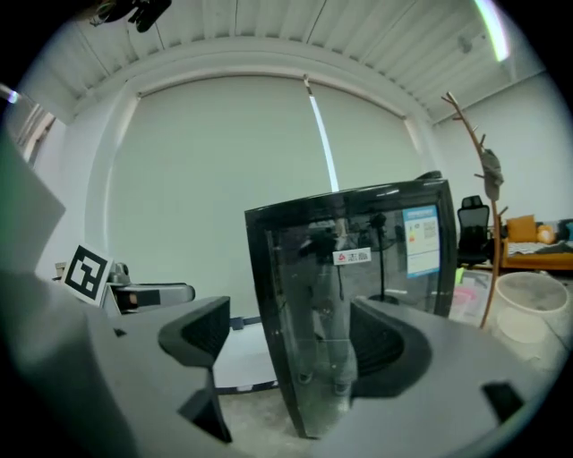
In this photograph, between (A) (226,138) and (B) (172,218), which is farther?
(A) (226,138)

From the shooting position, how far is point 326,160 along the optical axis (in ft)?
3.17

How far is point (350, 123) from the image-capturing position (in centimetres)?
106.2

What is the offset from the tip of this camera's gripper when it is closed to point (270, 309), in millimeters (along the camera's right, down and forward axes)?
(-27, 103, 139)

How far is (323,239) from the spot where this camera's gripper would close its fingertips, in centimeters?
13.2

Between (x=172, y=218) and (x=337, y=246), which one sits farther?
(x=172, y=218)

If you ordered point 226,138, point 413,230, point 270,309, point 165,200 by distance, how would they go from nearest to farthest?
point 413,230 < point 270,309 < point 165,200 < point 226,138

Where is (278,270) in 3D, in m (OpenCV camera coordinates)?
(-0.017, 0.073, 0.243)

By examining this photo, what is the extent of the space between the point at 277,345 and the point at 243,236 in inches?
25.79

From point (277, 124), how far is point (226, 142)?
15.99 inches

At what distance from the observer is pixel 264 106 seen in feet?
2.82

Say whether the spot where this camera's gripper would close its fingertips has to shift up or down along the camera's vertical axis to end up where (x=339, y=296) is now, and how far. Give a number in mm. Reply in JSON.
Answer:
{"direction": "down", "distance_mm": 52}

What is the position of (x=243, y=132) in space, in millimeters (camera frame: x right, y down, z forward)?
(-323, -706, 816)

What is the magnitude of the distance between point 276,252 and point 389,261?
0.19 m

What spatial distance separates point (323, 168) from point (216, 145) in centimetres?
79.2

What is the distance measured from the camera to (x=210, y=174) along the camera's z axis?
2.499 ft

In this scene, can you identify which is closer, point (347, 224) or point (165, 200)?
point (347, 224)

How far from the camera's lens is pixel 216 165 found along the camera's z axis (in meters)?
0.77

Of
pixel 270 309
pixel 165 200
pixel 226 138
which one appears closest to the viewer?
pixel 270 309

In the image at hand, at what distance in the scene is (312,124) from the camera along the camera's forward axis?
956mm

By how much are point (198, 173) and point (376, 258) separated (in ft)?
3.27

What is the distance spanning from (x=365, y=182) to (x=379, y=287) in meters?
1.14

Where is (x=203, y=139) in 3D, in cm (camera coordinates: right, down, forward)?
(-58.9, -63.7, 74.6)

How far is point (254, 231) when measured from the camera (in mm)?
247

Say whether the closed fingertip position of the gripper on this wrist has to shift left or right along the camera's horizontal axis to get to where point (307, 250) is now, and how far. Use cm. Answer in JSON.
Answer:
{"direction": "right", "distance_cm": 3.9}

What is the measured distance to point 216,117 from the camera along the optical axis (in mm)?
766

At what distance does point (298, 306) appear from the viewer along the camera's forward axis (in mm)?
236
